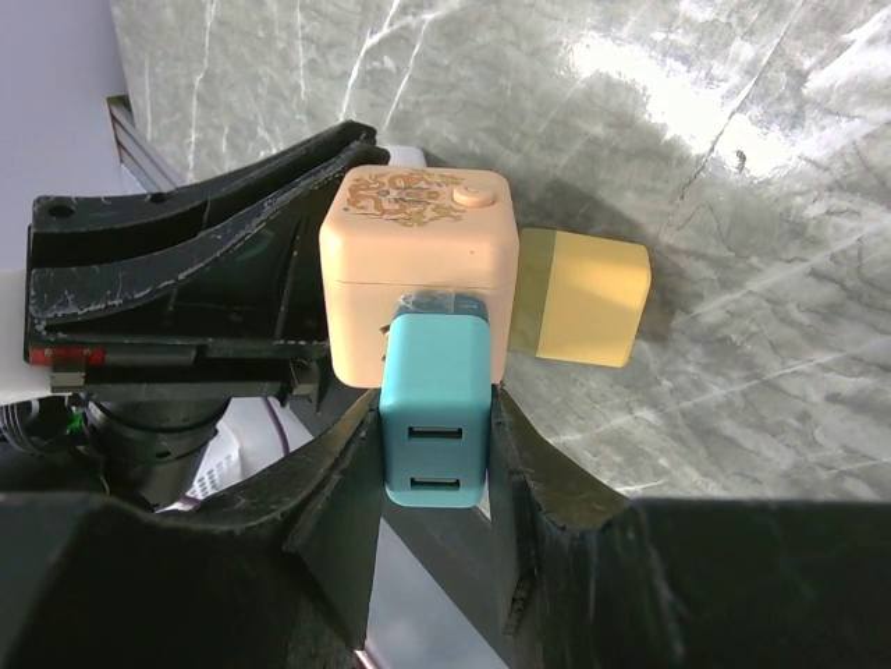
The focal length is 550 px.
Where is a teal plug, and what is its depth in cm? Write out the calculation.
Pixel: (437, 370)
Edges: (380, 401), (490, 401)
Size in the image = 490 − 380 = 110 px
Real size ≈ 2.6 cm
Distance from the camera = focal length × real size ÷ size in the image = 550 × 2.6 ÷ 110 = 13.0 cm
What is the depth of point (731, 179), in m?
0.161
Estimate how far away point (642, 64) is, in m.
0.166
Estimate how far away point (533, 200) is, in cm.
21.7
